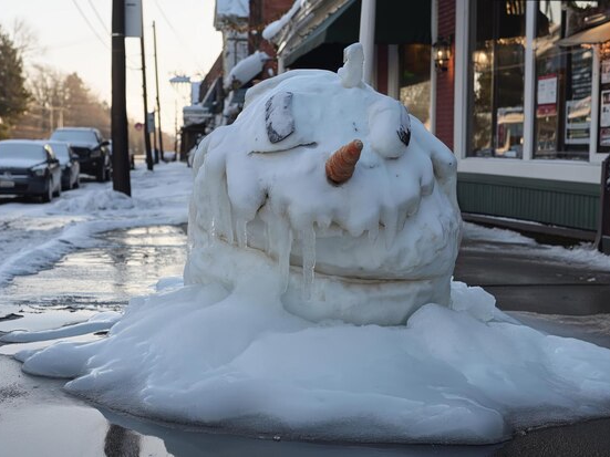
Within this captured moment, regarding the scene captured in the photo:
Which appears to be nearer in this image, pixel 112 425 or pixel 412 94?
pixel 112 425

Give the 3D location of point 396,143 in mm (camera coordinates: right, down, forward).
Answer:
(424, -393, 3840)

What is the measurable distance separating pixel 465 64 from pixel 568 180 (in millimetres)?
3571

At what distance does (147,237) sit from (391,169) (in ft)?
22.2

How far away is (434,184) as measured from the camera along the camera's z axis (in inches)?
162

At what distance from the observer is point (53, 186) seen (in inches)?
778

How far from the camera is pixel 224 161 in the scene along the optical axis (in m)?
3.97

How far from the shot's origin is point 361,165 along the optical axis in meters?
3.78

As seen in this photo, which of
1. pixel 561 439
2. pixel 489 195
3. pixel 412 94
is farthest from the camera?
pixel 412 94

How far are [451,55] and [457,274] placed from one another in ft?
23.6

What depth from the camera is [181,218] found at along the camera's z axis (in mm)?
12491

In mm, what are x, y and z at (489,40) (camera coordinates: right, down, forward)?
(2800, -2851, 12584)

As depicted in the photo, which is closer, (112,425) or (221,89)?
(112,425)

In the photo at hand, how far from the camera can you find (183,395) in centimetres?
335

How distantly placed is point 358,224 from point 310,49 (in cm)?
1106

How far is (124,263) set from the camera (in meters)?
7.82

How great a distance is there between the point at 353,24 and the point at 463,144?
2.57 metres

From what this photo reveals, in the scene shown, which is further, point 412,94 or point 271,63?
point 271,63

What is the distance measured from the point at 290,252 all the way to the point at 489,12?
9795 millimetres

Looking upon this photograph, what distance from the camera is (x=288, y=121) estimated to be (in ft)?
12.6

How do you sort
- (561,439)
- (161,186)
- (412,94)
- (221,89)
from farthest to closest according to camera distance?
(221,89), (161,186), (412,94), (561,439)

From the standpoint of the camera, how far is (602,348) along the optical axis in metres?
4.18

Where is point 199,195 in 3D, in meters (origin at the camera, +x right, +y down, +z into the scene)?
(-0.52, -0.17, 4.15)
